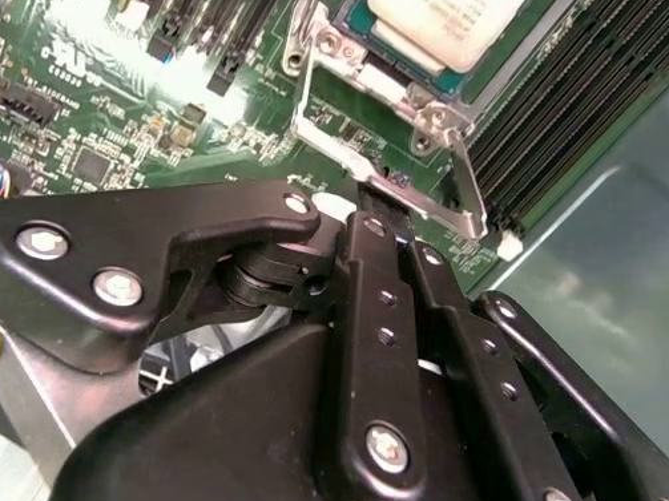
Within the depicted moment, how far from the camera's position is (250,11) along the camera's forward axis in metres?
0.166

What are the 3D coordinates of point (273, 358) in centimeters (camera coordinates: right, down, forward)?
(-0.9, 1.6, 7.8)

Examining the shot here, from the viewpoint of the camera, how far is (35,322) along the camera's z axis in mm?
66

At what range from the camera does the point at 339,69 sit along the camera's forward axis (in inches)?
6.94

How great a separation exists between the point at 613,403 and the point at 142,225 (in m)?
0.095

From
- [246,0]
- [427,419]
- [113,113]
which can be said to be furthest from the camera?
[113,113]

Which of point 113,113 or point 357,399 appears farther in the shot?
point 113,113

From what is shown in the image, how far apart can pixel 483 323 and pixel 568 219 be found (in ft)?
0.413

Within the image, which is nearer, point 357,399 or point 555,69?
point 357,399

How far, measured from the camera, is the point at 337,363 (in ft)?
0.251

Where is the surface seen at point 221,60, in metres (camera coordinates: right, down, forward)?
(-0.038, -0.064, 0.175)

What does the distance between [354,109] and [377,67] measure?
18 mm

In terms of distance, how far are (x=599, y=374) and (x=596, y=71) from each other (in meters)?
0.104

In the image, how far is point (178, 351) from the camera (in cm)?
18.1

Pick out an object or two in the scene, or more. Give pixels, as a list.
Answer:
- cpu cover (363, 152)

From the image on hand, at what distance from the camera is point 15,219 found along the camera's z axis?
70 millimetres

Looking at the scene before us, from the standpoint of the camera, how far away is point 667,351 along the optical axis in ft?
0.502

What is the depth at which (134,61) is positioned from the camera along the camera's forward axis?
0.574 feet
